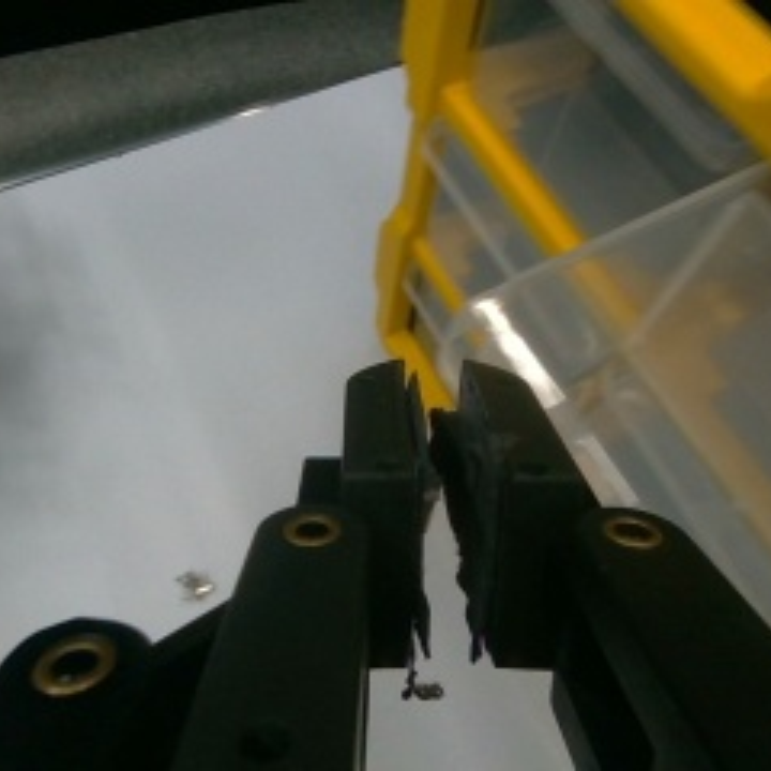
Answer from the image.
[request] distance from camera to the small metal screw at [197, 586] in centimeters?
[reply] 39.0 centimetres.
